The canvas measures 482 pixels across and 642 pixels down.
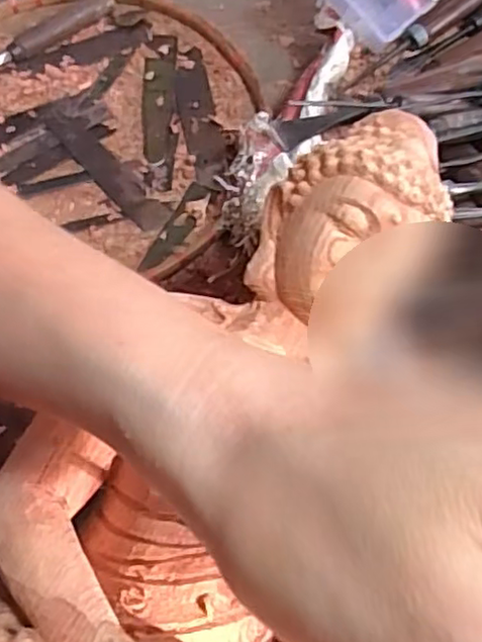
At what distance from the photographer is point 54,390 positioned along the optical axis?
147mm

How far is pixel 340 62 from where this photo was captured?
0.46 metres

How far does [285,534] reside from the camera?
0.10 m

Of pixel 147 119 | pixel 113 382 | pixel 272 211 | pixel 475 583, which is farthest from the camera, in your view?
pixel 147 119

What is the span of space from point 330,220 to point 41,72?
1.285 feet

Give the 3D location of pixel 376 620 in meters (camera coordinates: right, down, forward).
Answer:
(0.018, 0.039, 0.090)

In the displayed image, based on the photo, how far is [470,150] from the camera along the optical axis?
16.09 inches

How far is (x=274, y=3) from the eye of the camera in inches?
22.80

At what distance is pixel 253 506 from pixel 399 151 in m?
0.17

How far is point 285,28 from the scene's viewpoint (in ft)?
1.86

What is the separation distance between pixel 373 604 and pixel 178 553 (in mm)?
138

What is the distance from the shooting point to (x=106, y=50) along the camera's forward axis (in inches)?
21.58

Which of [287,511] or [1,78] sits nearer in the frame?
[287,511]

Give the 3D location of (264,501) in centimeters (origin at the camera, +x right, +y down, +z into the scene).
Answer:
(0.4, 2.9, 10.7)

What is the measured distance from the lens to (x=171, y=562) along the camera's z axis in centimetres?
21.7

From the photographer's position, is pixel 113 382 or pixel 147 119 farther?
pixel 147 119

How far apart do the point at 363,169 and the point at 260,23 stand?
0.40 metres

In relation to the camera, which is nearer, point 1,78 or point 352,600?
point 352,600

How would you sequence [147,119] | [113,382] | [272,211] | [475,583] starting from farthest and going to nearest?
[147,119] > [272,211] > [113,382] > [475,583]

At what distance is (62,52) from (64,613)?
1.601 ft

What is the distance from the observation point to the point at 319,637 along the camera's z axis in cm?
9.7

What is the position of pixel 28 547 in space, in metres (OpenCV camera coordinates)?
(-0.064, 0.068, 0.197)
